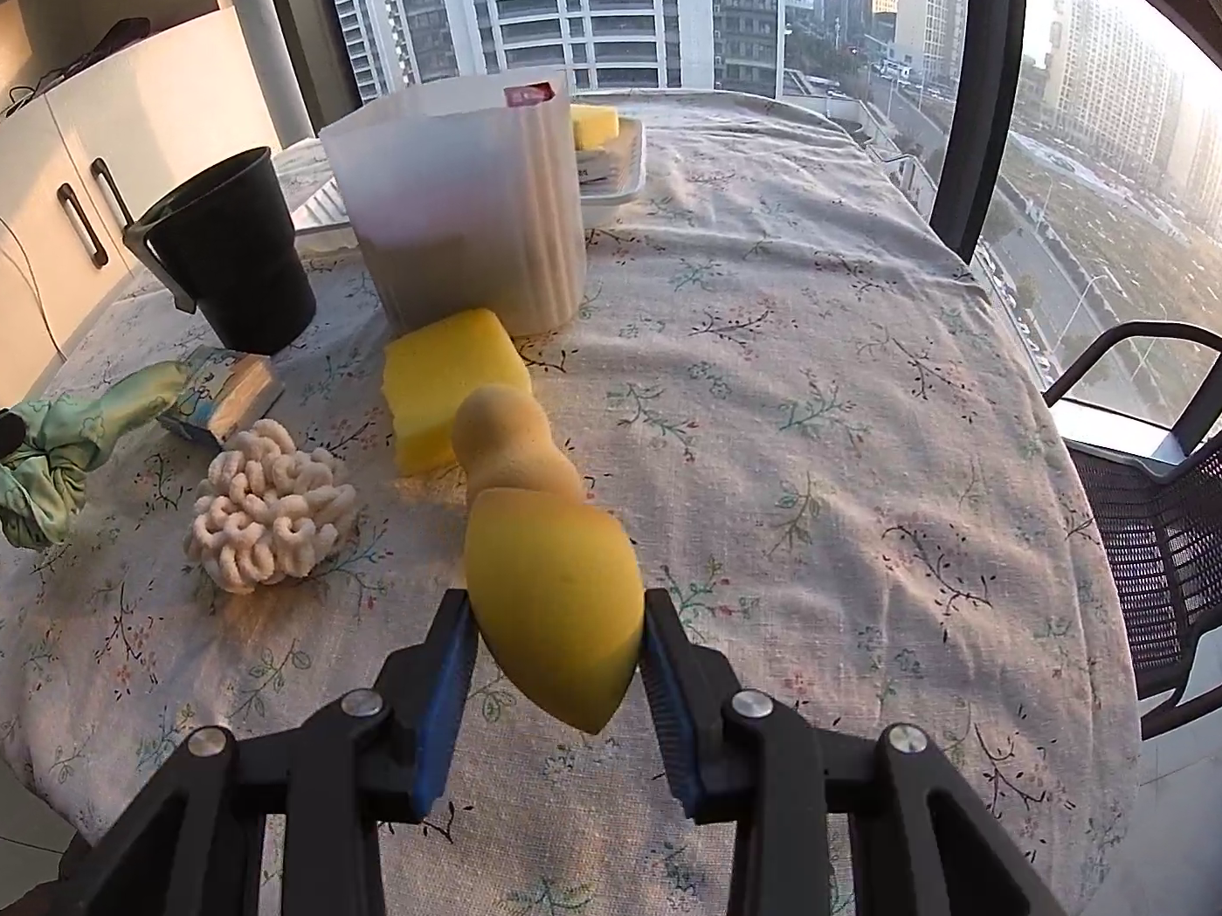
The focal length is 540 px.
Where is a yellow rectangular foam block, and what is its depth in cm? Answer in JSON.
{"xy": [458, 378], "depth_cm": 21.6}
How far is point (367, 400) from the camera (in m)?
0.253
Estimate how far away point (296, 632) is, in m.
0.181
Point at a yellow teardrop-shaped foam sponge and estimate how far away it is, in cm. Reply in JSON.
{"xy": [554, 605], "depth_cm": 9.9}
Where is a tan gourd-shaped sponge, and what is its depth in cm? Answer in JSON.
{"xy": [510, 439], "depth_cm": 17.6}
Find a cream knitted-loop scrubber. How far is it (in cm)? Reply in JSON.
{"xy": [270, 518], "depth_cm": 18.0}
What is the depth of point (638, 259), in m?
0.303
